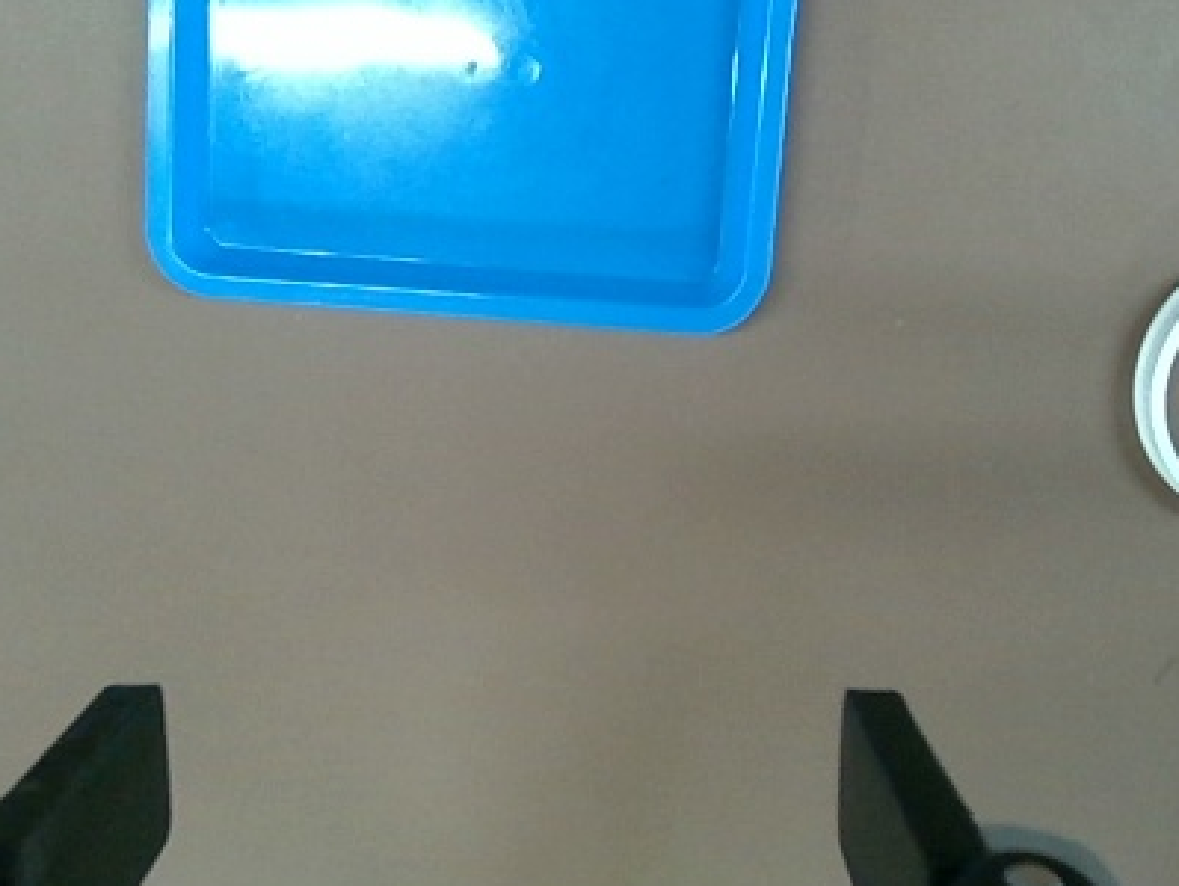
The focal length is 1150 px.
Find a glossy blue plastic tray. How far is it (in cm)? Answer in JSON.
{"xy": [469, 34], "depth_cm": 61.6}
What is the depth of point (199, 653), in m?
0.681
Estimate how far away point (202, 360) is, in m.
0.651
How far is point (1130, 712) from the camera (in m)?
0.669
